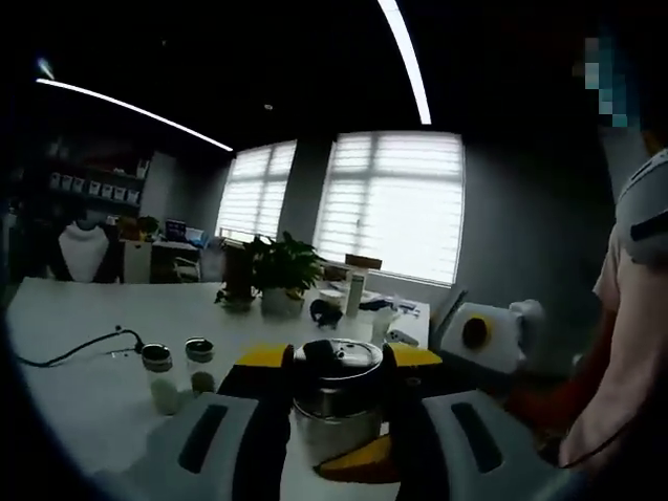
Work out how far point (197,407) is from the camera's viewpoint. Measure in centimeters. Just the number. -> 4.5
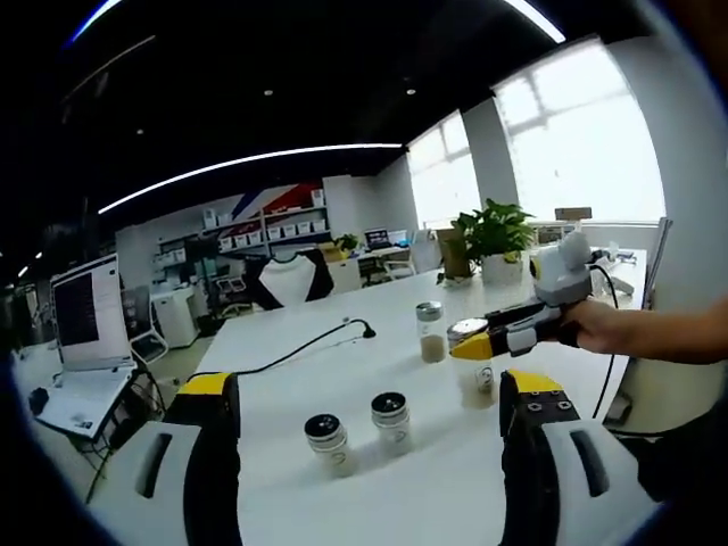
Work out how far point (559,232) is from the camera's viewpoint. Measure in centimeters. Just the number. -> 146.8
